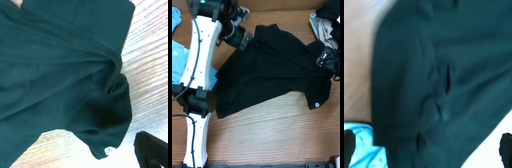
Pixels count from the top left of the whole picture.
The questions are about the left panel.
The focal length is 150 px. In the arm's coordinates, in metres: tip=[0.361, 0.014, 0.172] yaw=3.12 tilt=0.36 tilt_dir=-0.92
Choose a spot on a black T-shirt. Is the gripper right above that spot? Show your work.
Black T-shirt: at (32, 60)
Going straight down, the gripper lands at: (86, 90)
Offset right in the picture ≈ -0.098 m
Offset up in the picture ≈ 0.048 m
Picture right, in the arm's axes = (cos(yaw), sin(yaw)) = (cos(3.12), sin(3.12)) = (-1.000, 0.022)
Picture up, in the arm's axes = (-sin(yaw), cos(yaw)) = (-0.022, -1.000)
Move = offset right × picture right + offset up × picture up = -0.098 × (-1.000, 0.022) + 0.048 × (-0.022, -1.000) = (0.097, -0.050) m
New position = tip + move = (0.361, 0.014) + (0.097, -0.050) = (0.458, -0.036) m
Distance to move = √(0.097² + (-0.050)²) = 0.109 m
Lined up (within 0.02 m)? 0.109 ≥ 0.02, so no
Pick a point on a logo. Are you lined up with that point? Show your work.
Logo: at (109, 150)
Going straight down, the gripper lands at: (86, 90)
Offset right in the picture ≈ 0.042 m
Offset up in the picture ≈ -0.100 m
Picture right, in the arm's axes = (cos(yaw), sin(yaw)) = (cos(3.12), sin(3.12)) = (-1.000, 0.022)
Picture up, in the arm's axes = (-sin(yaw), cos(yaw)) = (-0.022, -1.000)
Move = offset right × picture right + offset up × picture up = 0.042 × (-1.000, 0.022) + (-0.100) × (-0.022, -1.000) = (-0.040, 0.101) m
New position = tip + move = (0.361, 0.014) + (-0.040, 0.101) = (0.321, 0.115) m
Distance to move = √((-0.040)² + 0.101²) = 0.109 m
Lined up (within 0.02 m)? 0.109 ≥ 0.02, so no
